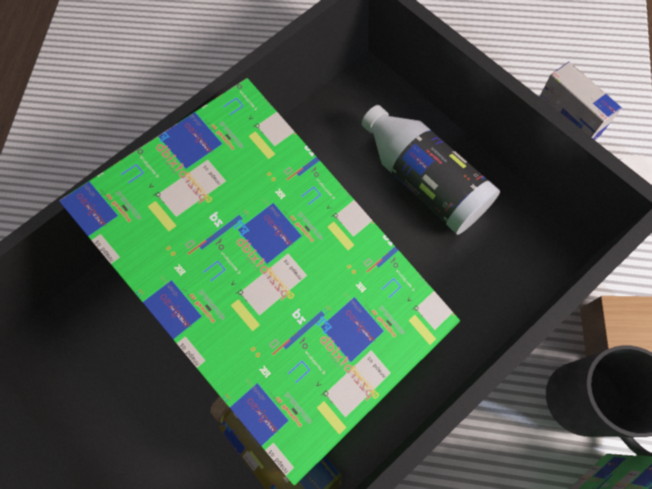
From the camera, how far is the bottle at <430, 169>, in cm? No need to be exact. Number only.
57
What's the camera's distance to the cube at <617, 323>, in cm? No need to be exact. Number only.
51
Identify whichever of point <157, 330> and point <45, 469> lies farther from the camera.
point <157, 330>
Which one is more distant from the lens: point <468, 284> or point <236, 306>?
point <468, 284>
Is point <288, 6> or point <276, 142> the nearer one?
point <276, 142>
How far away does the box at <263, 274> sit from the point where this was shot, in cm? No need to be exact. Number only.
46
